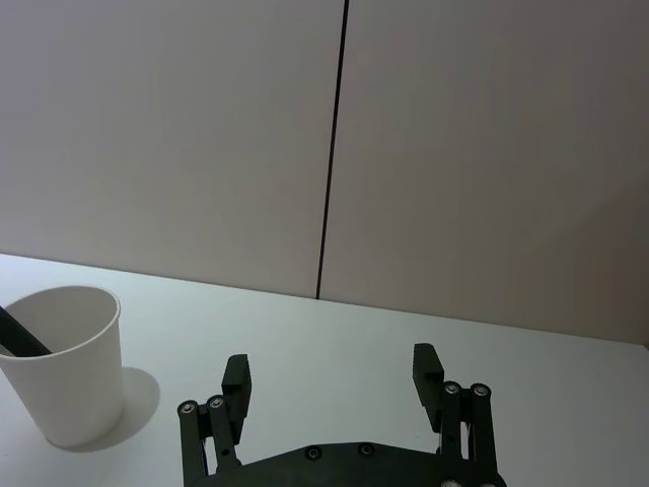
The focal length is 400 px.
How far off is pixel x=255, y=62 from whoever took this picture? Use centimeters. Tell me briefly.
Answer: Roughly 40.1 centimetres.
At what distance from the camera does pixel x=602, y=327 appear? Use centimeters. Tell me briefly.
Answer: Estimated at 49.6 centimetres.
Need the farther of pixel x=115, y=307 and pixel x=536, y=134 from the camera. Answer in a sentence.
Answer: Pixel x=536, y=134 is the farther one.
how far apart pixel x=115, y=307 and pixel x=255, y=62
Use centimeters. Tell me briefly.
Answer: About 26.7 centimetres.
